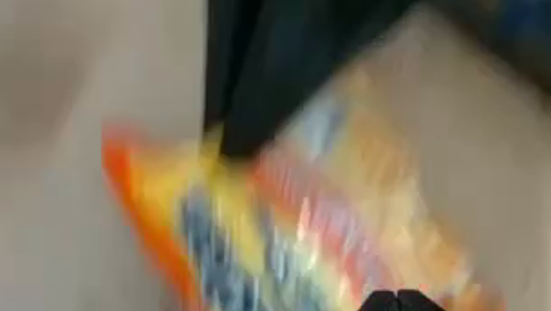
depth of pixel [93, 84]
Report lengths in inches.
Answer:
11.2 inches or so.
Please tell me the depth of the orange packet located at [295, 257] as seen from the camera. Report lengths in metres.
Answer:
About 0.194 metres from the camera.
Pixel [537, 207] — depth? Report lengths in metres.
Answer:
Close to 0.290 metres.
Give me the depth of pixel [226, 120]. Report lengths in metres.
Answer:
The depth is 0.182 metres.
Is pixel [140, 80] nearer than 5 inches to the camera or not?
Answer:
no
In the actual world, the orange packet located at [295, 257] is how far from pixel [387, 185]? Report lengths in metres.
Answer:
It comes to 0.057 metres.
